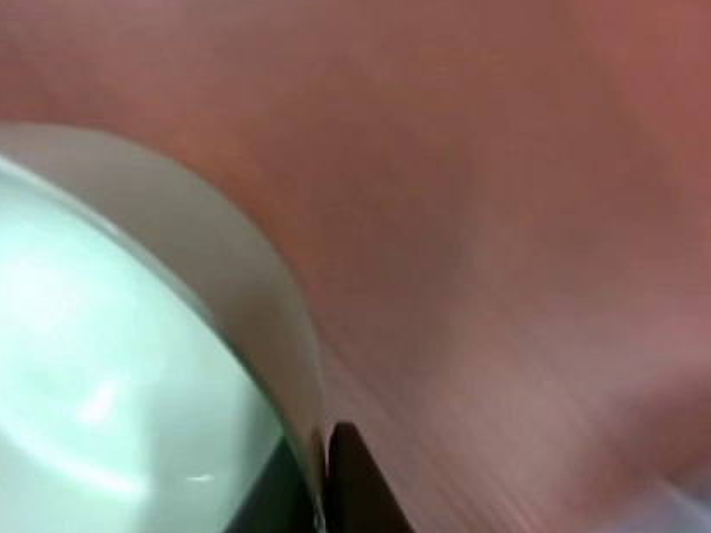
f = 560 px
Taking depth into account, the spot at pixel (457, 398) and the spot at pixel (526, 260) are 6.2 cm apart.
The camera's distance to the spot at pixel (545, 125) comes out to 19.0 cm.
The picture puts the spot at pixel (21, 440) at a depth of 13.2 cm.
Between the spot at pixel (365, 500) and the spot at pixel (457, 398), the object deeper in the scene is the spot at pixel (457, 398).
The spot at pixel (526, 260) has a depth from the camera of 20.8 cm.
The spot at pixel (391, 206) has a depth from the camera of 19.3 cm.
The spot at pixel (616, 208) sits 20.6 cm from the camera.
